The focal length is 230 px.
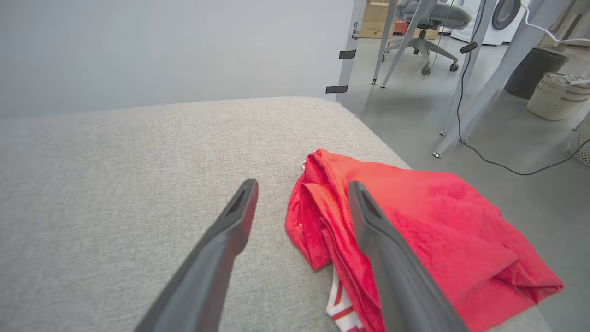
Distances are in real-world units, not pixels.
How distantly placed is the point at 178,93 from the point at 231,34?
0.619 feet

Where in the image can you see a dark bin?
(535, 69)

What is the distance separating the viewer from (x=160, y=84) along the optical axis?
0.521 m

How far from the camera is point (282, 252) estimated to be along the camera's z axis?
0.179m

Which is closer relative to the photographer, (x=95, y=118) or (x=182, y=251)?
(x=182, y=251)

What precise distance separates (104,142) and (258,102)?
229 mm

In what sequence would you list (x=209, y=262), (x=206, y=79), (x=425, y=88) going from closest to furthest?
(x=209, y=262)
(x=206, y=79)
(x=425, y=88)

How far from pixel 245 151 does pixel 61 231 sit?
176 mm

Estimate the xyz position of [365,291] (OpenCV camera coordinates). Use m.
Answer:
(0.043, 0.076, 0.135)

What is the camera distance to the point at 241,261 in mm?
170

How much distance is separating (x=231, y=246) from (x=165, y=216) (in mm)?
144

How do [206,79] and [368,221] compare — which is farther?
[206,79]

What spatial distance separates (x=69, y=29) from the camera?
408 millimetres

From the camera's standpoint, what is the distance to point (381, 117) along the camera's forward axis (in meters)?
1.468

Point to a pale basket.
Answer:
(557, 96)

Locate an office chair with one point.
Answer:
(428, 19)

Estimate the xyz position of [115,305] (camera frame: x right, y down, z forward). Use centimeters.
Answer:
(-11.5, 9.0, 13.9)

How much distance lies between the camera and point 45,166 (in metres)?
0.217

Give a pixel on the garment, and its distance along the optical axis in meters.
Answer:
(415, 222), 0.173 meters

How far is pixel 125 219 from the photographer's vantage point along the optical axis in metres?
0.183

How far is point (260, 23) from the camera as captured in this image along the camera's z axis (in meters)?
0.495
